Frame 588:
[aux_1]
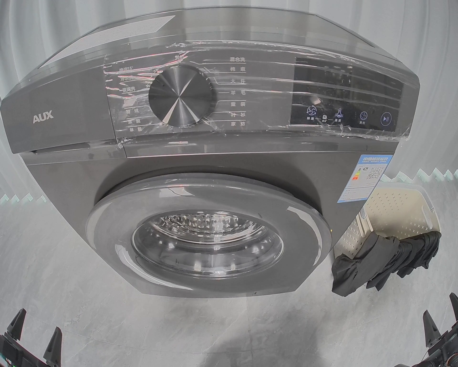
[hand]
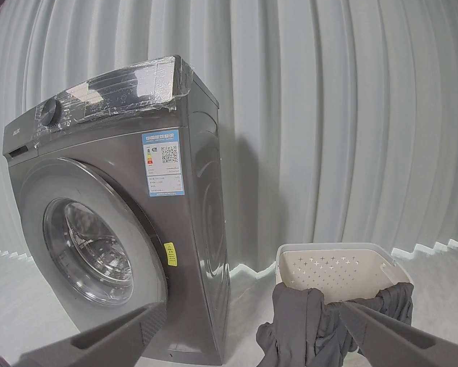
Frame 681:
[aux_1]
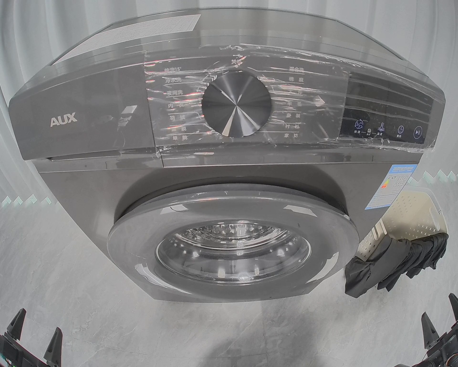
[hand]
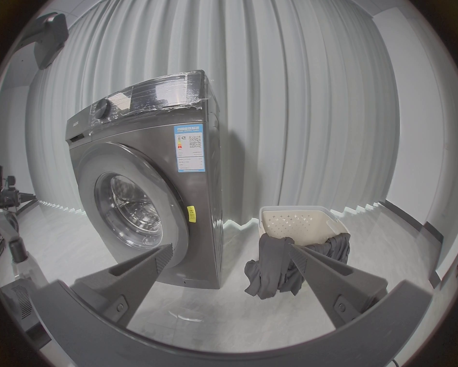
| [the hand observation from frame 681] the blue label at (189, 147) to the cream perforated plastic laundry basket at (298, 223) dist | 26.0 inches |
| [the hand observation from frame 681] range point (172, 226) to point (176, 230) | 0.6 inches |
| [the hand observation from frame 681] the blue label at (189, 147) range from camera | 10.8 inches |
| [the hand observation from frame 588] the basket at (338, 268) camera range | 22.4 inches |
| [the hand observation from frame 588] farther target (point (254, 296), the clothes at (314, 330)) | point (254, 296) |
